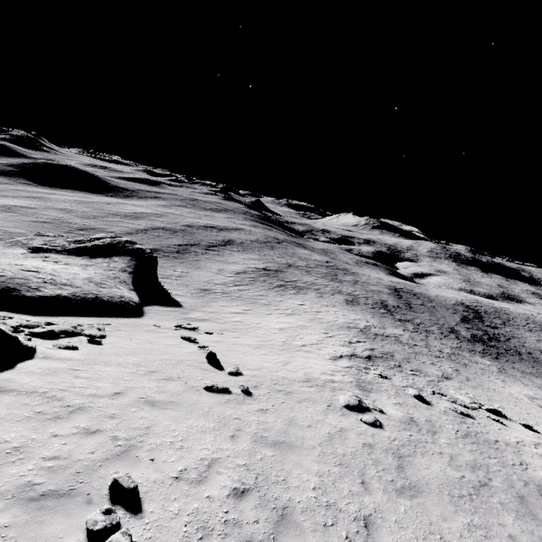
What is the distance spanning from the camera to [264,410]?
1078 cm

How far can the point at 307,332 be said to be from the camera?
27172 mm

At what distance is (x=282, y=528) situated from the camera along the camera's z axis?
19.5ft

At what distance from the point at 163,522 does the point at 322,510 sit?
3789 mm

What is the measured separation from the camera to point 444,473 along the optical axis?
965 centimetres

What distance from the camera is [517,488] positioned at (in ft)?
32.6

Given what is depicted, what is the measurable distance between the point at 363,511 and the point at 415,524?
1408mm

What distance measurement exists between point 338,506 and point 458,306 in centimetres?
7134

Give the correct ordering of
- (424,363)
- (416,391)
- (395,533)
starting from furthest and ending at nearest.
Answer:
(424,363)
(416,391)
(395,533)

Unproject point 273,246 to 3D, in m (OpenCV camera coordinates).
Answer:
(0.87, -7.05, 79.12)

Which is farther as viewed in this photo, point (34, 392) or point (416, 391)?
point (416, 391)

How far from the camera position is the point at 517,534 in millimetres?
7703

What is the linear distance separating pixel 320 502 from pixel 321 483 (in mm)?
713

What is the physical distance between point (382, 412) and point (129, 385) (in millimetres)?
11624

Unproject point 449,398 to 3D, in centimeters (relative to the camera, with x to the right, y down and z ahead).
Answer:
(1201, 858, 1825)

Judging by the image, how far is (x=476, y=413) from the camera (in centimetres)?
1694

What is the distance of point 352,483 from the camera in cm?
796

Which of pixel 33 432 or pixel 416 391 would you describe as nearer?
pixel 33 432

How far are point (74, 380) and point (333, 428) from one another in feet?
31.6

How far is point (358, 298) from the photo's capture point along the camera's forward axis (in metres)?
50.0

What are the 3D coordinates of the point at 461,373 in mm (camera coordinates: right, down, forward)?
(18526, 9944, 26406)

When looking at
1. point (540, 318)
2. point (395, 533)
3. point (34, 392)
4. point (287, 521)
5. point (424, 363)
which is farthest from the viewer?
point (540, 318)

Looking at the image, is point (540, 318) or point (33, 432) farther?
point (540, 318)
